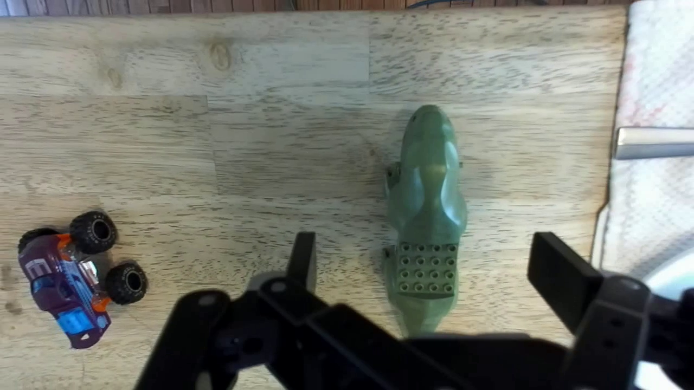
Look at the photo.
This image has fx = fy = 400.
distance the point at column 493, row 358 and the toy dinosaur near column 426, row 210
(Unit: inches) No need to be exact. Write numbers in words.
five inches
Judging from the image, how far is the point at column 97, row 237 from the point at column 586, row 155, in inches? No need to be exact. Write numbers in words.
twelve inches
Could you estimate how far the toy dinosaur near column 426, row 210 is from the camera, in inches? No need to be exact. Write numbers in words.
eight inches
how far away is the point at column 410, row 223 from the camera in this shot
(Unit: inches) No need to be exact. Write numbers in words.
eight inches
